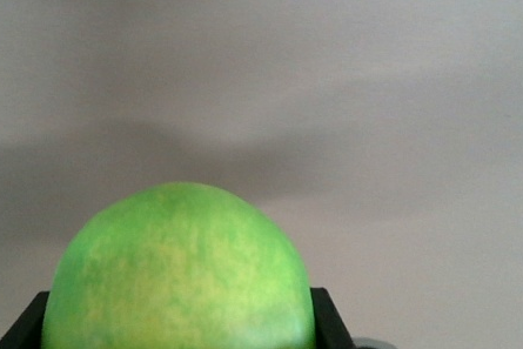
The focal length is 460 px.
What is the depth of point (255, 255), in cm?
12.0
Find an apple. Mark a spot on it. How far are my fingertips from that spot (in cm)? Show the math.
Where the fingertips would meet: pixel (183, 301), depth ≈ 16.4 cm
Apple: pixel (180, 304), depth ≈ 10.7 cm
Forward = object depth - fingertip depth = 10.7 - 16.4 = -5.7 cm
Right of the fingertips ≈ 0.3 cm
Down from the fingertips ≈ -2.0 cm
Distance = √(forward² + right² + down²) = √((-5.7)² + 0.3² + (-2.0)²) = 6.0 cm
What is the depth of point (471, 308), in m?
0.292
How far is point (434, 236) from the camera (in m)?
0.261
